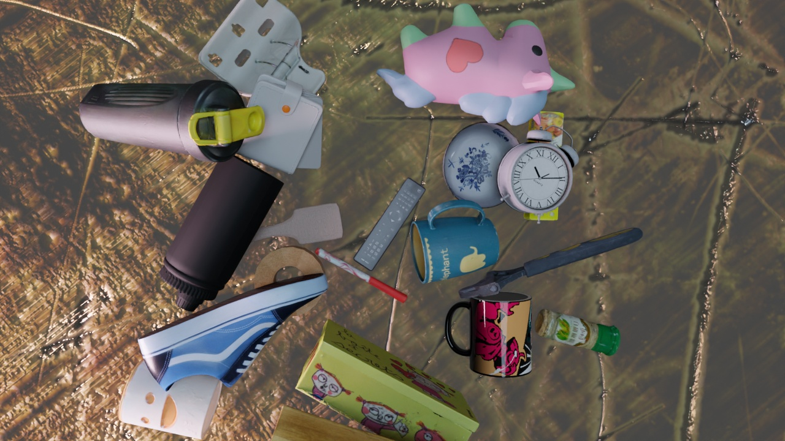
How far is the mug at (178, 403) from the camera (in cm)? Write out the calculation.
Opposite edges: (124, 390), (215, 410)
Real size across the line of sight ≈ 12.2 cm
Size in the image = √((215 - 124)² + (410 - 390)²) = 93 px
Focal length ≈ 560 px
Depth = focal length · real size / size in the image = 560 · 12.2 / 93 = 73.5 cm
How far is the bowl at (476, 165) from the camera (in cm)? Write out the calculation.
Opposite edges: (488, 123), (467, 200)
Real size across the line of sight ≈ 10.8 cm
Size in the image = √((488 - 467)² + (200 - 123)²) = 80 px
Depth = focal length · real size / size in the image = 560 · 10.8 / 80 = 75.6 cm
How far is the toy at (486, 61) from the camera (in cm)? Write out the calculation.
Opposite edges: (403, 50), (574, 83)
Real size across the line of sight ≈ 22.3 cm
Size in the image = √((574 - 403)² + (83 - 50)²) = 174 px
Depth = focal length · real size / size in the image = 560 · 22.3 / 174 = 71.8 cm
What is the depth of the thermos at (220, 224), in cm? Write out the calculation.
Opposite edges: (257, 167), (178, 306)
Real size across the line of sight ≈ 20.7 cm
Size in the image = √((257 - 178)² + (306 - 167)²) = 160 px
Depth = focal length · real size / size in the image = 560 · 20.7 / 160 = 72.5 cm
